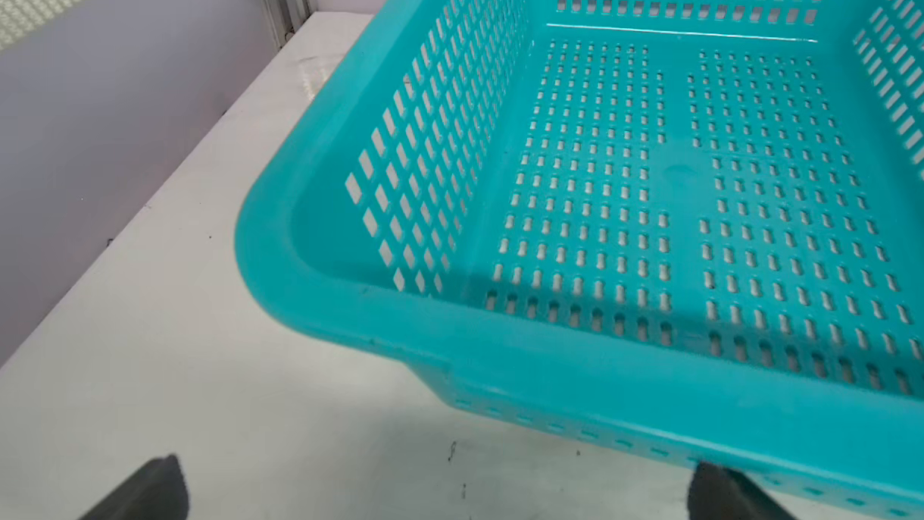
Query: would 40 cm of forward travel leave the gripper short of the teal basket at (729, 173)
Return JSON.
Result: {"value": false}
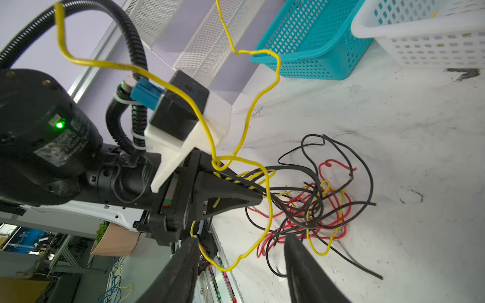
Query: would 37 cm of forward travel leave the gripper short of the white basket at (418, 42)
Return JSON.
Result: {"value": false}
